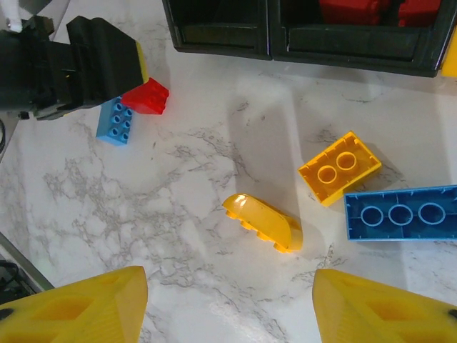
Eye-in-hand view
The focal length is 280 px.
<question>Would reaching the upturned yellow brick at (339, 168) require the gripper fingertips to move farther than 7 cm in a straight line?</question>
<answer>yep</answer>
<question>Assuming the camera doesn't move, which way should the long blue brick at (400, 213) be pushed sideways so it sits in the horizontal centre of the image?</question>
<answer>left</answer>
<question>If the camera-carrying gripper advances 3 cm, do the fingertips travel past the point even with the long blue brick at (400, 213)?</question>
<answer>nope</answer>
